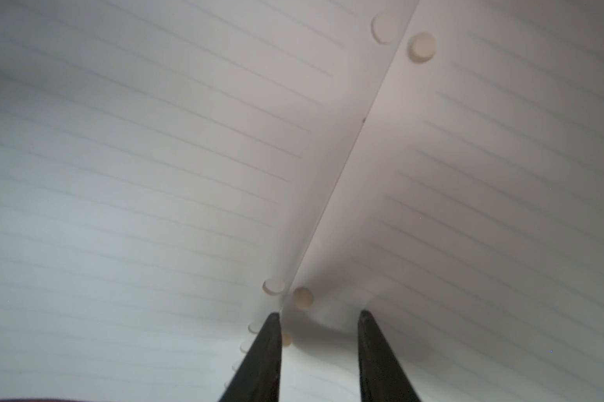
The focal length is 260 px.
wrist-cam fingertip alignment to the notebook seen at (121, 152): 69 mm left, 57 mm up
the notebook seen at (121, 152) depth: 87 mm
